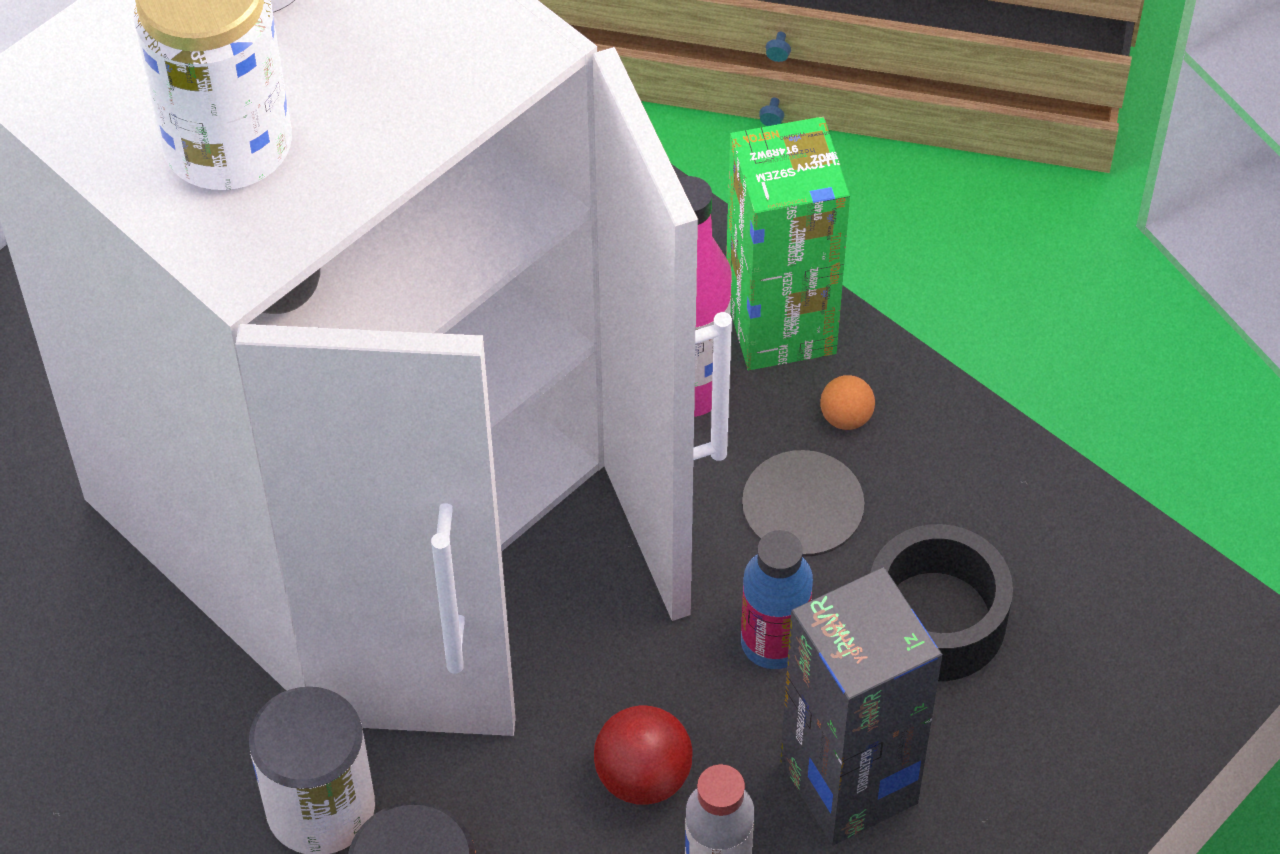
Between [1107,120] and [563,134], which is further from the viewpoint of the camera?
[1107,120]

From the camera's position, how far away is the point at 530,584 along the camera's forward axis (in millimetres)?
2152

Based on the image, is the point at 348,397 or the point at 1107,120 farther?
the point at 1107,120

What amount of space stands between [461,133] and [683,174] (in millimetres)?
589

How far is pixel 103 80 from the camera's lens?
1804 mm

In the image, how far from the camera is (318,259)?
5.683 ft

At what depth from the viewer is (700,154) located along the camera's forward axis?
10.903ft

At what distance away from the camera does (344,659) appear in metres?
2.005

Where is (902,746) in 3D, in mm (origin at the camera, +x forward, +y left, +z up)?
(1964, -170, -207)

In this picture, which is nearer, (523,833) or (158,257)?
(158,257)

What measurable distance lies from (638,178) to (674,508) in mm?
290

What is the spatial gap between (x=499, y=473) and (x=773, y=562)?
0.266 meters

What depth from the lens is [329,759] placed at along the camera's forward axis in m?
1.955

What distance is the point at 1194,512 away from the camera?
10.068ft

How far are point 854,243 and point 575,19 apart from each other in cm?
39.2

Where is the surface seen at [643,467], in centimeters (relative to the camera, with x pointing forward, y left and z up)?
(206.0, -0.2, -2.8)

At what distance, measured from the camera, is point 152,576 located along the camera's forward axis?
2.157 metres
